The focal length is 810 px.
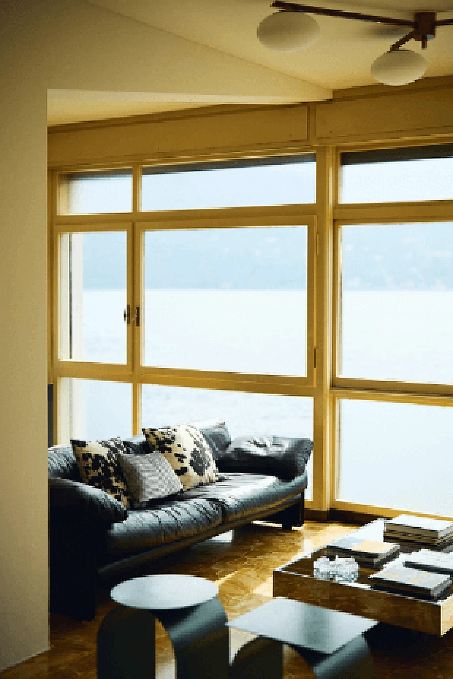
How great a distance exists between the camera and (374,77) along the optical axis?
12.2 ft

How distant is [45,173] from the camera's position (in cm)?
346

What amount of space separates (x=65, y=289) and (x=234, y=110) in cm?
209

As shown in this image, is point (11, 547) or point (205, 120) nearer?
point (11, 547)

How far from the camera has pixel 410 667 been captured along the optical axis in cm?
344

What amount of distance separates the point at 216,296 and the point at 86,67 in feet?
8.75

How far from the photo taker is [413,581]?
3.44 metres

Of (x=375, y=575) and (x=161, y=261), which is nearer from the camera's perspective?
(x=375, y=575)

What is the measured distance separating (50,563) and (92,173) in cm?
356

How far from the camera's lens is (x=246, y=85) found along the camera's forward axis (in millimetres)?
4660

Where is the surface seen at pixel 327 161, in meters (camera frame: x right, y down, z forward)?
(0.69, -1.21, 5.50)

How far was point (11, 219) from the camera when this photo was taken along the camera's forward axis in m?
3.34

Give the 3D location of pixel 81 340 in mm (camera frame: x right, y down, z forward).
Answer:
(-1184, 4, 6641)

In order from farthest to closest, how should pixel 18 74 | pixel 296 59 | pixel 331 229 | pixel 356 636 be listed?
pixel 331 229
pixel 296 59
pixel 18 74
pixel 356 636

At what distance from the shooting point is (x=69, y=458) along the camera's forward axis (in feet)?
15.0

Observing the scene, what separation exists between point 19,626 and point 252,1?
9.60ft

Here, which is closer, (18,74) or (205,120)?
(18,74)

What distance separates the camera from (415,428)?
5395mm

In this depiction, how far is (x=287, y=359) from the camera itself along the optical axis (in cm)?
576

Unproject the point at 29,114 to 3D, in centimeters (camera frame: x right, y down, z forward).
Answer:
(-83, -94, 340)

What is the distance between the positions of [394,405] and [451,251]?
1.08 meters

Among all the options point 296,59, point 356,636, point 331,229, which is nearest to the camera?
point 356,636

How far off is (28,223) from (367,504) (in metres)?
3.25
